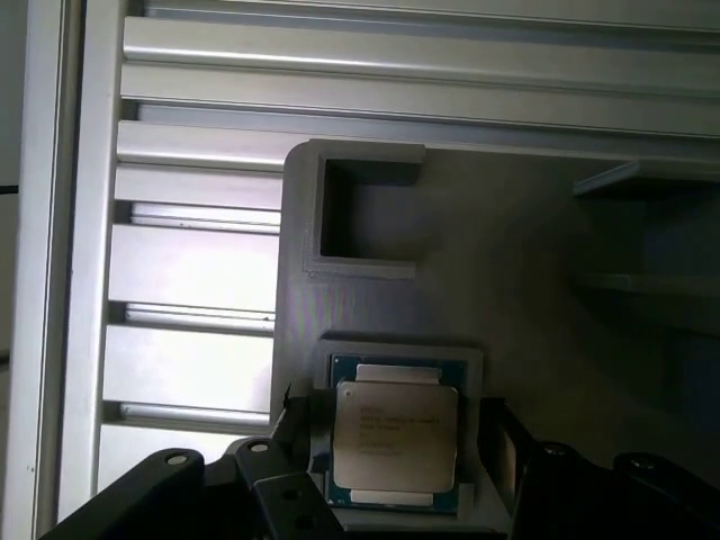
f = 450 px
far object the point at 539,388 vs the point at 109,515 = point at 539,388
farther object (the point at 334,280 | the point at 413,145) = point at 334,280
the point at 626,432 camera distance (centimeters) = 16.5
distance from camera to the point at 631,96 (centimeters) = 16.8
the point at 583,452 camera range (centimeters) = 16.6
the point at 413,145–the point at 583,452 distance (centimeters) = 13.0
